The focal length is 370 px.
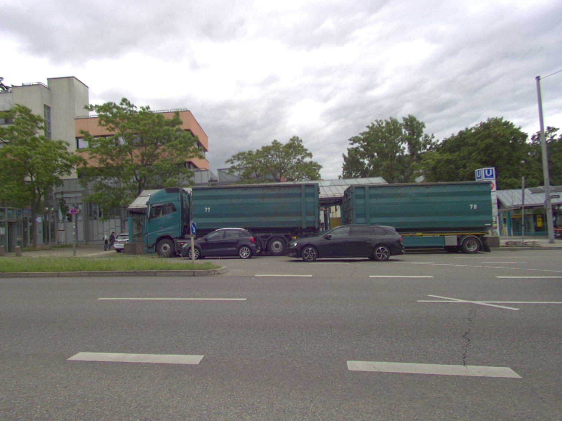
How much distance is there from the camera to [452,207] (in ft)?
65.3

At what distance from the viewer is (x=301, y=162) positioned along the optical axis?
3502cm

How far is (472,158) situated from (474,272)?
168 ft

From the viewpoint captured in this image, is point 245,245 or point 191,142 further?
point 191,142

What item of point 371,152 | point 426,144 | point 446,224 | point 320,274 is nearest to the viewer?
point 320,274

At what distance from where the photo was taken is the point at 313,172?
33.3m

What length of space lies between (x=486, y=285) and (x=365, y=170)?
6477cm

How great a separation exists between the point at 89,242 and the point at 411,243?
1420 inches

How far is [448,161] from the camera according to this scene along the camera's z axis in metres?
57.5

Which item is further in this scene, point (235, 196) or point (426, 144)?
point (426, 144)

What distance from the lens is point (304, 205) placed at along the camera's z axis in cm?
2009

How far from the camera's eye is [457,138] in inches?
2445

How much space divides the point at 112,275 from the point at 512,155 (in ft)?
187

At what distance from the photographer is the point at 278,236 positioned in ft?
68.1

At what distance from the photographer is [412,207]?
20.0m

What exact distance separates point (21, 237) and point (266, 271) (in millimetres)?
26988

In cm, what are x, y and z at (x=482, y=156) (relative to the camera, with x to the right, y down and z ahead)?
(2784, -730, 5436)

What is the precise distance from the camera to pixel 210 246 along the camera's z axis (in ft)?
56.8

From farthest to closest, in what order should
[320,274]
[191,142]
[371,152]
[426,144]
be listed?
[371,152] → [426,144] → [191,142] → [320,274]

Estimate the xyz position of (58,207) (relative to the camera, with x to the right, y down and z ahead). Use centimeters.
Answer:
(-2207, -26, 3473)

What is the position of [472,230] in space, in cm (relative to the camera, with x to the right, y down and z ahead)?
(974, 102, 1994)

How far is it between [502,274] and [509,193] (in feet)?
39.5

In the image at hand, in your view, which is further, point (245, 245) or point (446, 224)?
point (446, 224)
